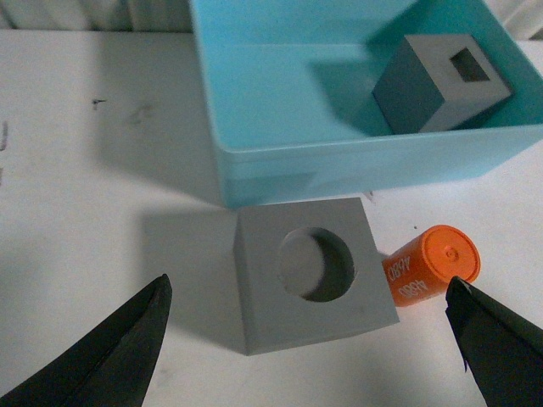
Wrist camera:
Input: Turning the photo upside down by flipping it top to bottom, on which side would the orange cylinder located at 419,271 appear, left or right?
Output: right
Input: From the camera's view, is it false that the orange cylinder located at 419,271 is to the left of the gripper?
Output: yes
Input: If the gripper is at the image centre, which way, right or left, must it move in the image to reach the gray cube located at 438,80?
Output: right
